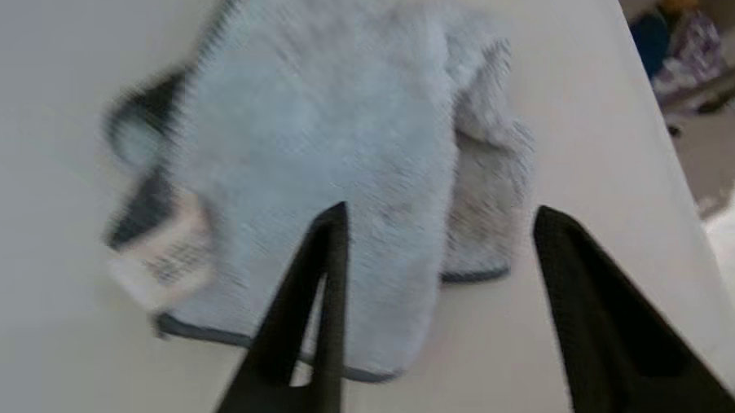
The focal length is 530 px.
From the lens, the surface at (122, 65) is about 212 mm away.
The surface at (75, 363) sits 197 mm from the camera.
The distance from the camera to the surface at (135, 259) comes out to 152 mm.
